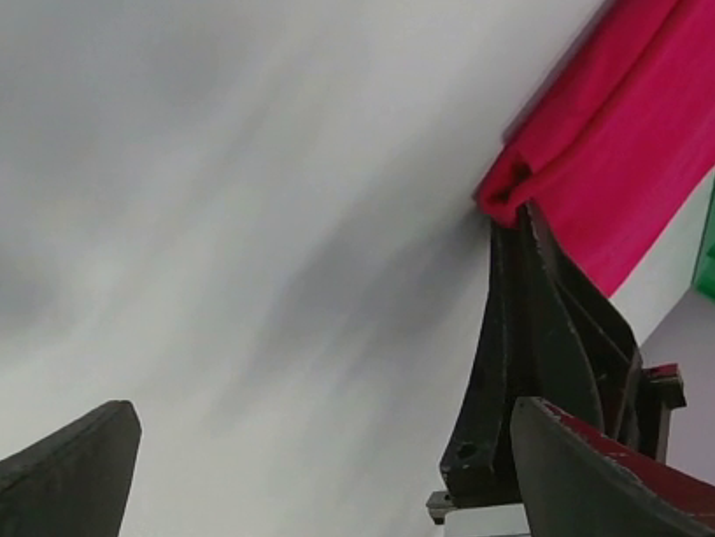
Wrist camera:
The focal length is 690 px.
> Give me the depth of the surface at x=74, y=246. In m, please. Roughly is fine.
0.15 m
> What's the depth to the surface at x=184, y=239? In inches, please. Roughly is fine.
7 in
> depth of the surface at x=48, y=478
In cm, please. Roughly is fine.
10 cm
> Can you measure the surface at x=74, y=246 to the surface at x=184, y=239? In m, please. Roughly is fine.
0.03 m
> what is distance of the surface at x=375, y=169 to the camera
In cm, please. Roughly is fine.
22 cm
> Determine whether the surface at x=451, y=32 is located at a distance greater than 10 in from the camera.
no
